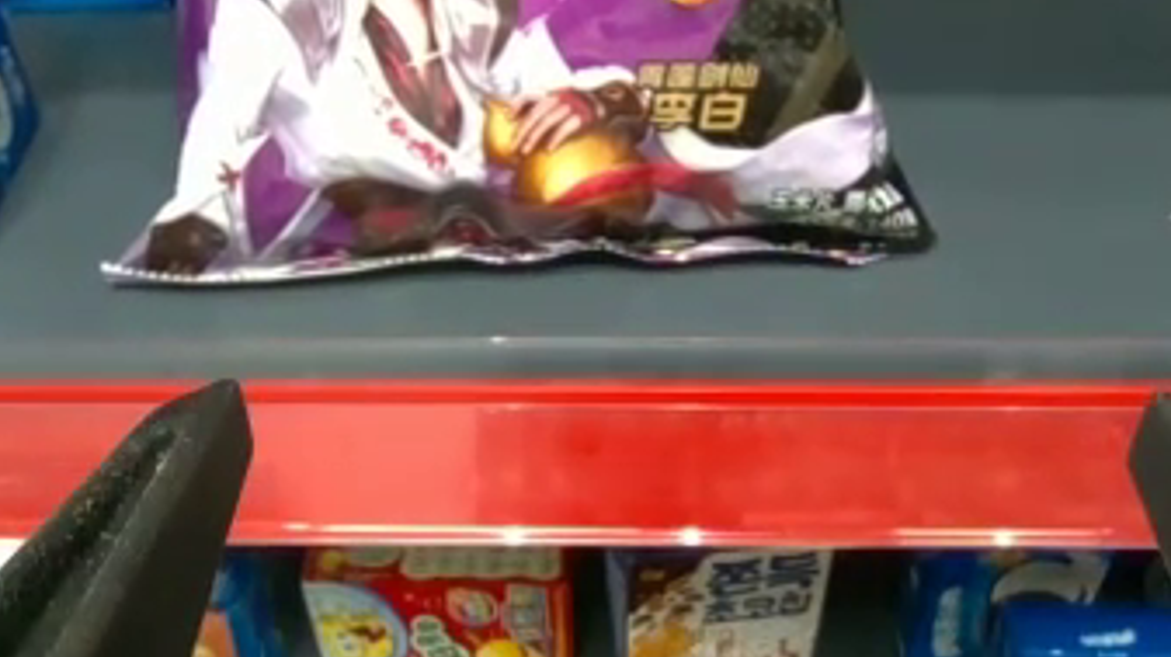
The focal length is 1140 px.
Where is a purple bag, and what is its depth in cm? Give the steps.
Position in the image: (474, 106)
Endpoints: (189, 67), (856, 67)
Span in the image = 856 - 189 = 667 px
Actual span ~ 14.7 cm
Depth = focal length * actual span / span in the image = 1140 * 14.7 / 667 = 25.1 cm
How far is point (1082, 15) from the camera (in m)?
0.39
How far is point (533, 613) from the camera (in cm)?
60.4
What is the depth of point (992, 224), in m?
0.30
